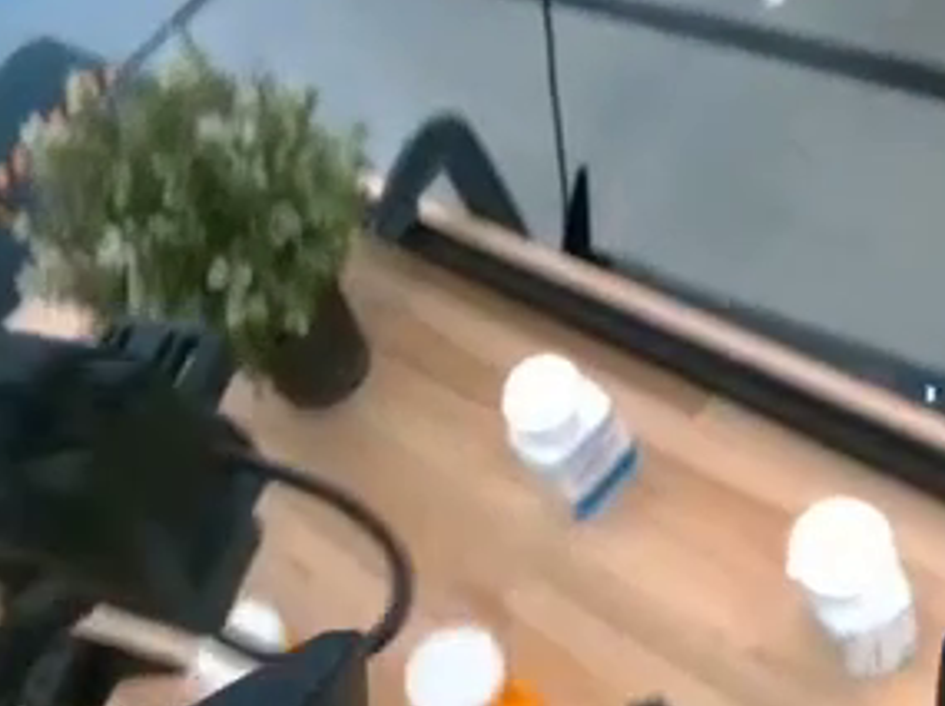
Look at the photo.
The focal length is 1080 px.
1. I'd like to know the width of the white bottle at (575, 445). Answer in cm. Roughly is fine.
Somewhere near 5 cm.
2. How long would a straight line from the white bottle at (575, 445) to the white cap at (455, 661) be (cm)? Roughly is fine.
About 12 cm.
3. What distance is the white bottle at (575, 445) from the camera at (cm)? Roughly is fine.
The depth is 52 cm.
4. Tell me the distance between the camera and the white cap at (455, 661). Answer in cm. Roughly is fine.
I'd say 47 cm.
